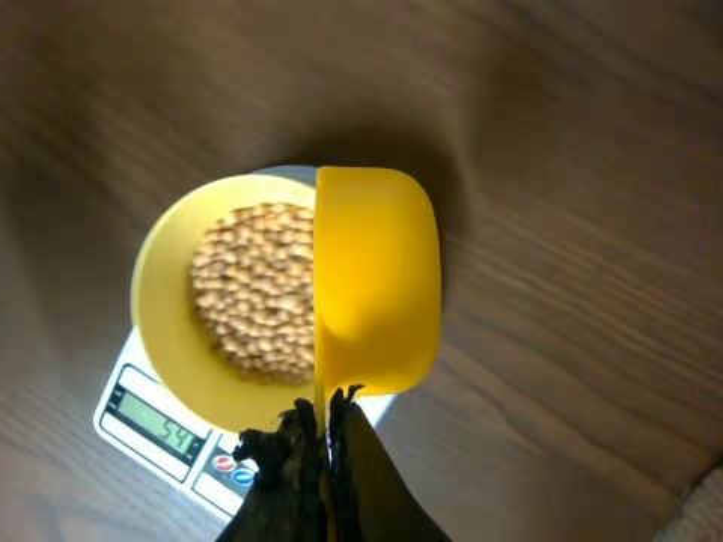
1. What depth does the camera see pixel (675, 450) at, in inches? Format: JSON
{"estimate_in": 11.4}
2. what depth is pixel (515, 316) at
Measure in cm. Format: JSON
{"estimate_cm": 28.7}
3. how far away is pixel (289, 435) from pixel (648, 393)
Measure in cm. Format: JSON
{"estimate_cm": 26.6}
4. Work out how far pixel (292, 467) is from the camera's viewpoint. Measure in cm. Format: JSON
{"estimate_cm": 7.3}
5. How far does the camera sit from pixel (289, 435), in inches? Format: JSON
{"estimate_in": 3.3}
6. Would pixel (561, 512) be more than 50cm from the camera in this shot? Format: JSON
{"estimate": false}
